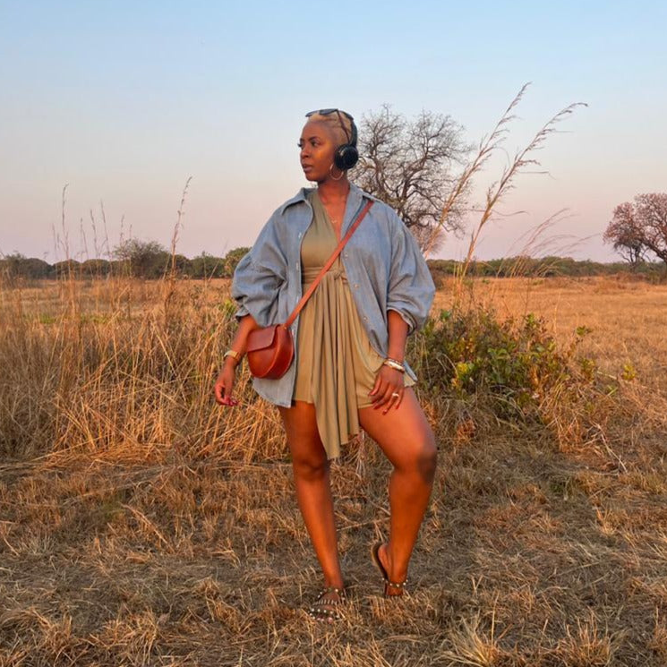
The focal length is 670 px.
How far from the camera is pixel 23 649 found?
7.16 feet

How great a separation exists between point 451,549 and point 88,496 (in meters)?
2.01

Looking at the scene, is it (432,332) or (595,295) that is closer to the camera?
(432,332)

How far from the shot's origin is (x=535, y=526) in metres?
3.29

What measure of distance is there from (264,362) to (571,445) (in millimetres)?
2975

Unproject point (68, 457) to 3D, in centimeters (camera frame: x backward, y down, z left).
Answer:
(-435, 81, 174)

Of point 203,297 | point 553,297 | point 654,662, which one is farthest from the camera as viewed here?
point 553,297

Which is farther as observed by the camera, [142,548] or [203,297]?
[203,297]

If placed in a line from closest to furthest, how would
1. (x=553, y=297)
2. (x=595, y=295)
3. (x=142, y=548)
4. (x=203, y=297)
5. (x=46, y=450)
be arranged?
1. (x=142, y=548)
2. (x=46, y=450)
3. (x=203, y=297)
4. (x=553, y=297)
5. (x=595, y=295)

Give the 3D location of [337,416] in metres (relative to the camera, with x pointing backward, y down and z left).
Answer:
(-2.30, 0.29, -0.02)

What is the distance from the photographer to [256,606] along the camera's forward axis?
8.38 feet

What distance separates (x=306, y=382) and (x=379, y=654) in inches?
36.0

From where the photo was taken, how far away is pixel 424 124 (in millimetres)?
20015

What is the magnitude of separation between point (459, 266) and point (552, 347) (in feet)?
3.12

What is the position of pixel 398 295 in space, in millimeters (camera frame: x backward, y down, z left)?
(-2336, -132, -229)

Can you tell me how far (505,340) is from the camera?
5037 mm

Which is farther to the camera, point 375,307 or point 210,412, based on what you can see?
point 210,412

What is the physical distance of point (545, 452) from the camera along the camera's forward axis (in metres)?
4.44

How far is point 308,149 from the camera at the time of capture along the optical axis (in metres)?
2.34

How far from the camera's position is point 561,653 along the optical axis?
2.17 metres

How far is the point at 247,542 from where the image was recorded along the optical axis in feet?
10.4

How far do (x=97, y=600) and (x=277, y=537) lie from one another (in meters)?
0.89

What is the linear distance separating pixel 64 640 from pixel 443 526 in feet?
5.95
